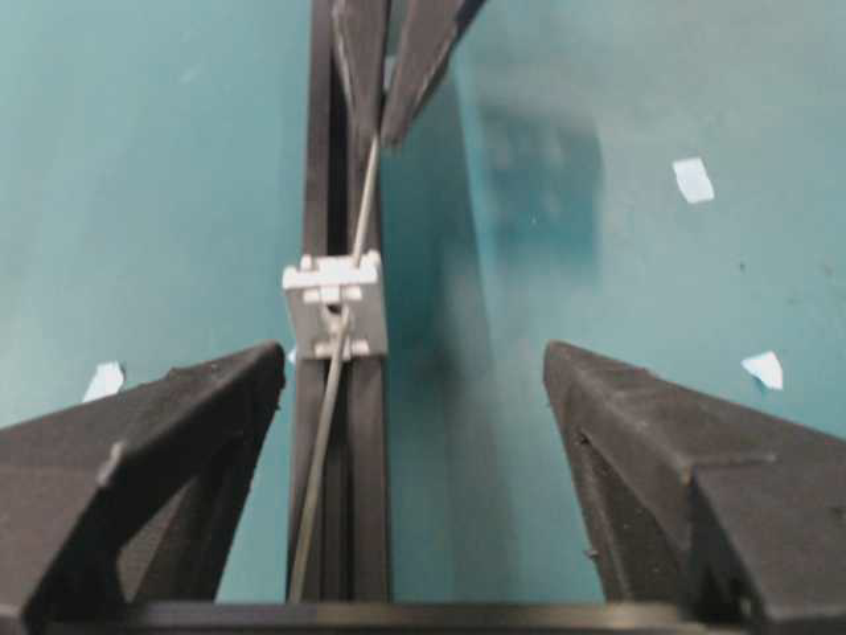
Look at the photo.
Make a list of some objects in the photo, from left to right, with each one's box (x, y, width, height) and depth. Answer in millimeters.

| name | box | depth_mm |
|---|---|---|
| white tape piece | [82, 361, 42, 41] | 233 |
| white plastic clip | [282, 251, 105, 109] | 171 |
| black metal rail | [288, 0, 102, 601] | 168 |
| white tape piece | [673, 157, 42, 48] | 268 |
| white tape piece | [742, 351, 42, 39] | 228 |

